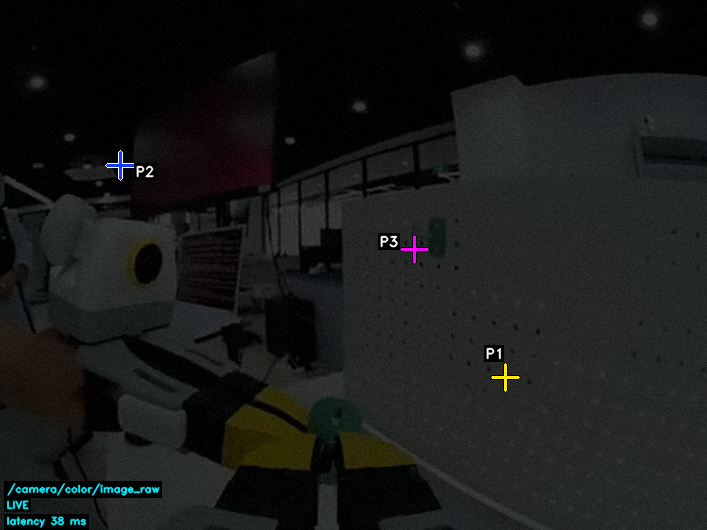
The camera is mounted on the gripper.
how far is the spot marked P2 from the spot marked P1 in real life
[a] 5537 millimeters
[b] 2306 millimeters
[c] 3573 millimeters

[a]

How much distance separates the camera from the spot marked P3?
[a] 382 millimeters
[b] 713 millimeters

[a]

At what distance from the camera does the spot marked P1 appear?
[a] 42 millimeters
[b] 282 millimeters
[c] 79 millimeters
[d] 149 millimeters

[b]

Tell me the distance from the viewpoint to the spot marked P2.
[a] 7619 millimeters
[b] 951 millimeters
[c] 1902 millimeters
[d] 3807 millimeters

[d]

